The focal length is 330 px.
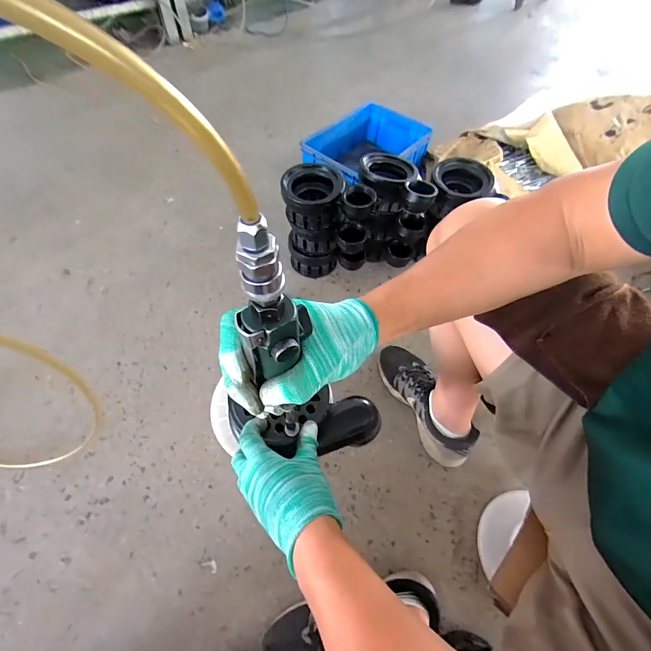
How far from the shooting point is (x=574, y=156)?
3.449 feet

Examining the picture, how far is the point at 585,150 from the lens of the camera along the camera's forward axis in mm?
1044

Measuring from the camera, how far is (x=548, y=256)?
30.0 centimetres

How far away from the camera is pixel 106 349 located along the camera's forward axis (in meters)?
0.79

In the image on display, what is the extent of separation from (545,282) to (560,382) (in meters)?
0.12

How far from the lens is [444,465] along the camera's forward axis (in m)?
0.69

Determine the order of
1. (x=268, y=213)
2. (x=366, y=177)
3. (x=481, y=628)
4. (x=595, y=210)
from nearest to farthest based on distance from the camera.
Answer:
(x=595, y=210) → (x=481, y=628) → (x=366, y=177) → (x=268, y=213)

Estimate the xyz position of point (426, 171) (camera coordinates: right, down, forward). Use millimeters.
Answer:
(361, -549, 1171)

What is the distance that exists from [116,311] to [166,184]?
50.5 centimetres

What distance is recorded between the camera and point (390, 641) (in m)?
0.20

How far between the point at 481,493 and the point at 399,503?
0.571 ft

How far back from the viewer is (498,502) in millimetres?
661

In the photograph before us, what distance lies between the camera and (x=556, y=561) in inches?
15.34

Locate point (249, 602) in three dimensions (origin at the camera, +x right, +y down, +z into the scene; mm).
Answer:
(-132, 480, 567)

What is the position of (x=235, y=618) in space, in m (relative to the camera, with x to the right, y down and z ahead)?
(-0.152, 0.498, 0.556)

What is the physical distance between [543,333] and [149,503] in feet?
2.38

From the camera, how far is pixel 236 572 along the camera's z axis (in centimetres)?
58.8

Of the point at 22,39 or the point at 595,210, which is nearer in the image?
the point at 595,210

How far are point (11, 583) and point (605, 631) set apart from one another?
33.05 inches

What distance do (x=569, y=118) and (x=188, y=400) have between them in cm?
144.7

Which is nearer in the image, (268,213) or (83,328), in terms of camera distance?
(83,328)

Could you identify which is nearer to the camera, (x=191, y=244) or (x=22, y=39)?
(x=191, y=244)

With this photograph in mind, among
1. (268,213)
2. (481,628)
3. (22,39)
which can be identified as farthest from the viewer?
(22,39)
